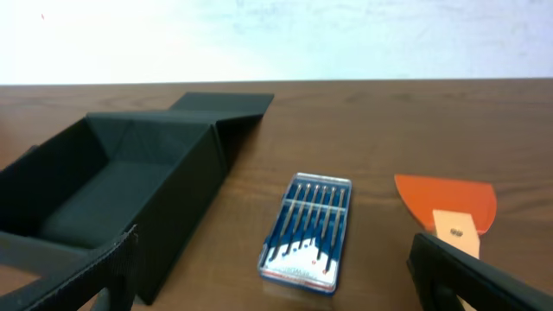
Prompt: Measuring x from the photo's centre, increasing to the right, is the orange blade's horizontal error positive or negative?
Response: Positive.

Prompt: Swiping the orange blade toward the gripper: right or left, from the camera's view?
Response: Left.

